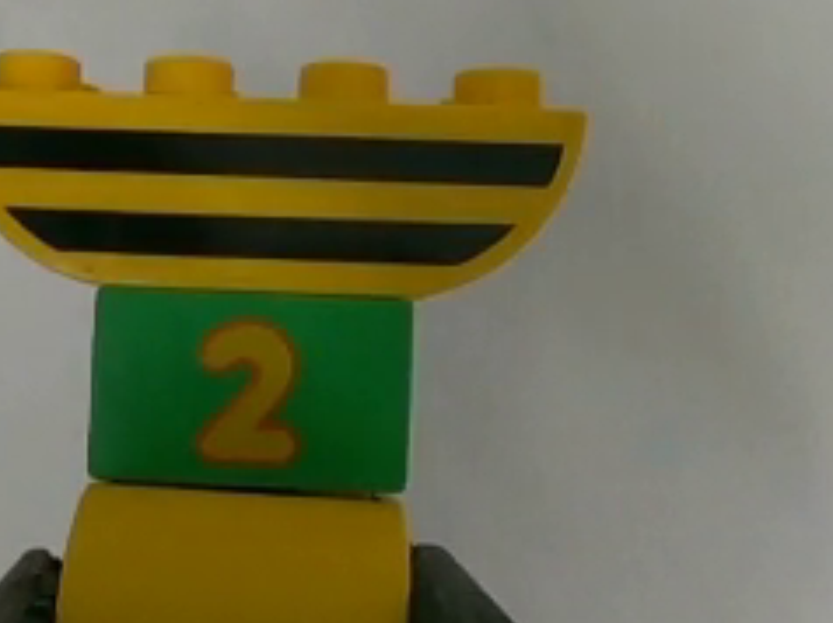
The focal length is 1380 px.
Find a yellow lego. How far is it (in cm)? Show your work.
Pixel: (351, 190)
Endpoints: (257, 288), (265, 99)
Apparent size = sqrt((265 - 257)^2 + (288 - 99)^2) = 189 px
Physical size: about 1.8 cm
Depth = focal length * physical size / apparent size = 1380 * 1.8 / 189 = 13.1 cm
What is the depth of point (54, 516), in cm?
30.1
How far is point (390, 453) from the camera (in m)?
0.135
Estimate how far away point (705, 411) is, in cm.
25.4
